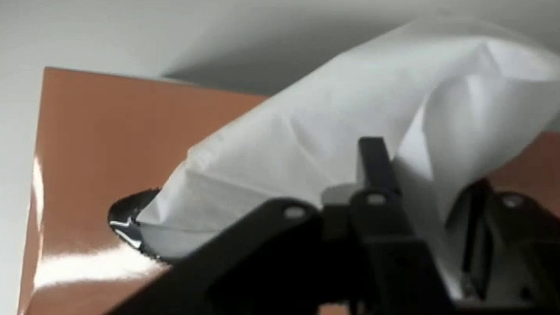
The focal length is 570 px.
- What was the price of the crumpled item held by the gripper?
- The photo cannot show that.
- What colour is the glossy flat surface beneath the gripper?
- The glossy surface is brownish-orange.
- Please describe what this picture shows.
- A black gripper holds a crumpled white sheet, resembling a napkin or tissue, against a glossy brownish-orange surface with a shiny black patch, all on a pale background.
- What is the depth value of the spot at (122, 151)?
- Depth: 240 mm.
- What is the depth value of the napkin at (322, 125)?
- Estimated at 180 mm.
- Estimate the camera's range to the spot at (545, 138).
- The spot at (545, 138) sits about 217 mm away.
